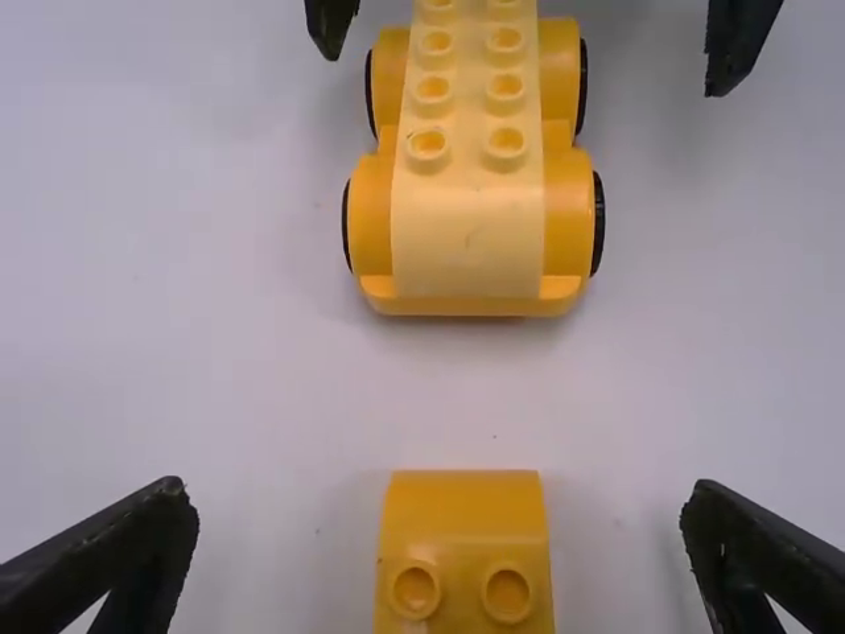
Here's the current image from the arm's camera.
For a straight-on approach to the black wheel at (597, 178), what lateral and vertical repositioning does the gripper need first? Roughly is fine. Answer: Correction is 1 in to the right and 2 in up.
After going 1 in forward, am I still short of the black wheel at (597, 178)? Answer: Yep.
